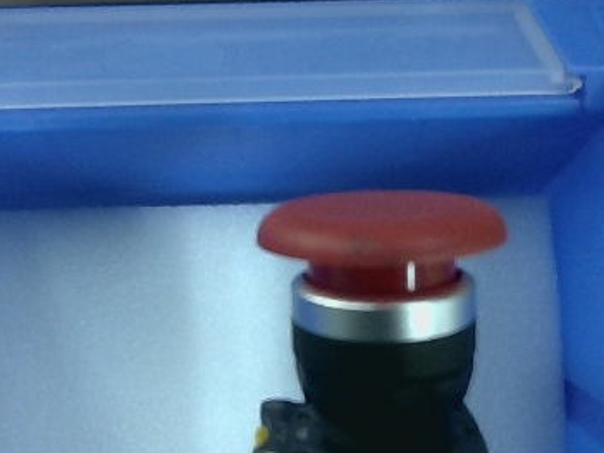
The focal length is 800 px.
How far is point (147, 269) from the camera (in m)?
0.220
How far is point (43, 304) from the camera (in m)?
0.219
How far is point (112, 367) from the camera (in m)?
0.220
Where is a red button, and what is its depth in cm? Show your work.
Position in the image: (377, 242)
Edge pixels: (262, 244), (498, 244)
Size in pixels = 498 - 262 = 236 px
True size ≈ 4.2 cm
Depth = focal length * true size / size in pixels = 800 * 4.2 / 236 = 14.2 cm
